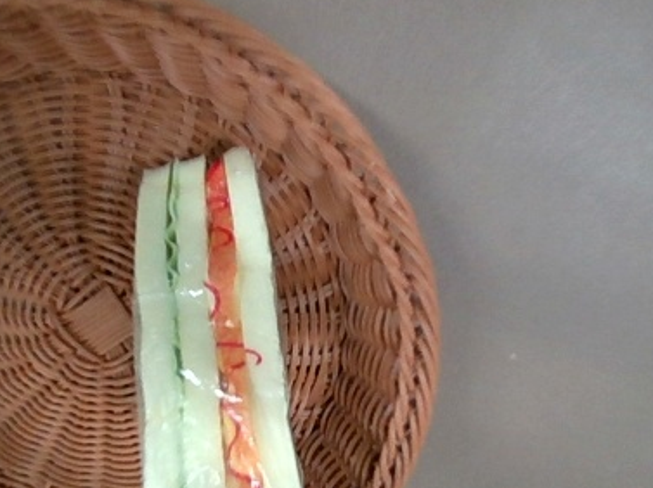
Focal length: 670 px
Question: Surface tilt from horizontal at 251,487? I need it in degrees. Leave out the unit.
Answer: 37

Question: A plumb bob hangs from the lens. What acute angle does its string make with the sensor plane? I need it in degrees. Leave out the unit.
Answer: 74

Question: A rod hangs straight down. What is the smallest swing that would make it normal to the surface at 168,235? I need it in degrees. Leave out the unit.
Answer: 46

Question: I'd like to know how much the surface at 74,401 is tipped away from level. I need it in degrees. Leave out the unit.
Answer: 4

